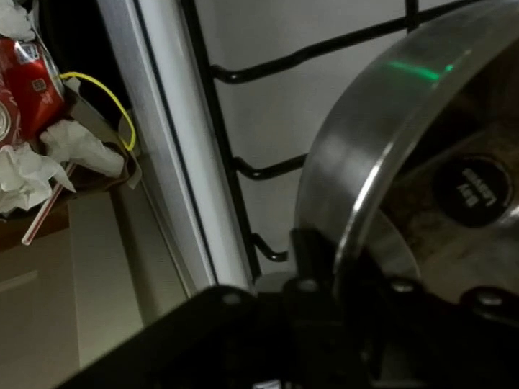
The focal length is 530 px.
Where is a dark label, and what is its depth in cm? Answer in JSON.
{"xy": [471, 184], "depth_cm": 22.1}
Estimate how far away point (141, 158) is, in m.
0.639
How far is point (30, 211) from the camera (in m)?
0.573
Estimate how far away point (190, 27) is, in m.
0.277
